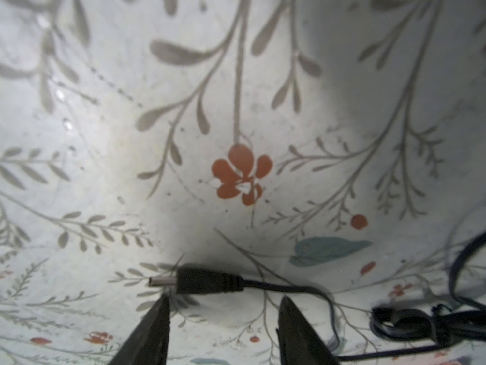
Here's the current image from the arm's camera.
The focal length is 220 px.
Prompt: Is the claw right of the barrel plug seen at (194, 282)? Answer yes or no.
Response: Yes

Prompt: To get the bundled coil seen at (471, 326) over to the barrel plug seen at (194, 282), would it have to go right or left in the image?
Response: Left

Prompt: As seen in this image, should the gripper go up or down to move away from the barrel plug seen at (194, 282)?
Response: Down

